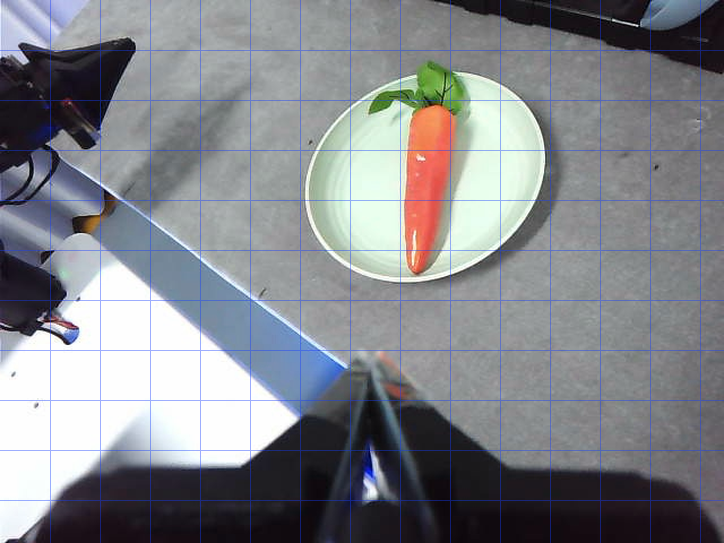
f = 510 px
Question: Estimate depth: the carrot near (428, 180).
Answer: 398 mm

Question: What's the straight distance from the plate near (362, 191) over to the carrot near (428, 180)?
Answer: 77 mm

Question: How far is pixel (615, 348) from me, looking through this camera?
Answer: 342 mm

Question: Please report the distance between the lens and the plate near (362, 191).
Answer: 455 mm

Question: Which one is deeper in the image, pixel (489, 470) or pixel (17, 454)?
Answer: pixel (17, 454)

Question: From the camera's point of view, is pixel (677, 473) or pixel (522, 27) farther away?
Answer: pixel (522, 27)

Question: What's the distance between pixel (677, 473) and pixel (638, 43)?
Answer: 331 mm

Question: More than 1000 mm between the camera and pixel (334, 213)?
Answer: no

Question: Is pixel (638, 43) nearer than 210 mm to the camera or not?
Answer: no

